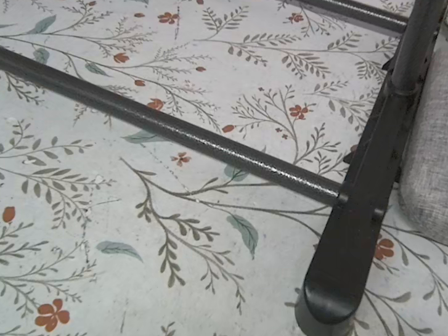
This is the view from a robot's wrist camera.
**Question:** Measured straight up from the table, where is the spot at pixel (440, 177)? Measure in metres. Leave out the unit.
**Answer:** 0.034

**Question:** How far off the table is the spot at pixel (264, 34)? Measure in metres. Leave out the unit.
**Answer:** 0.000

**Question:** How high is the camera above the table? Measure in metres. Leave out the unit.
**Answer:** 0.190

